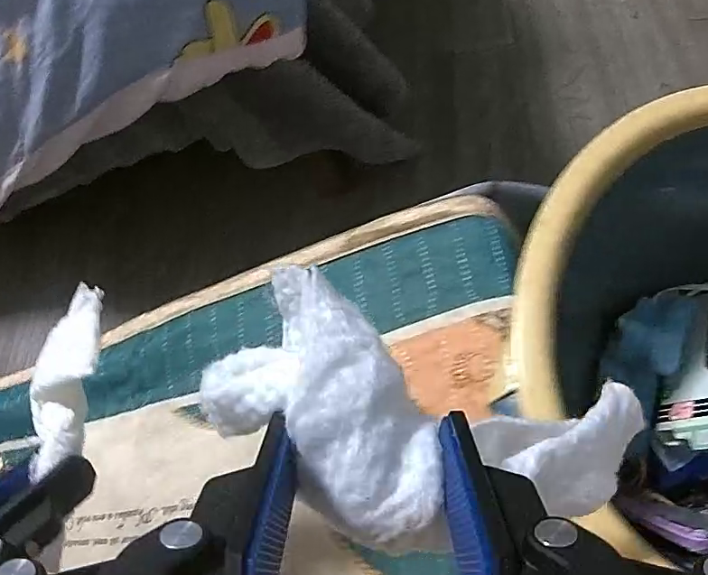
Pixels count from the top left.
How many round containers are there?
There is one round container.
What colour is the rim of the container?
The rim of the container is yellow.
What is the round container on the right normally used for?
It is normally used for holding rubbish or other discarded items.
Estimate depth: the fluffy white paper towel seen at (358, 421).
12.3cm
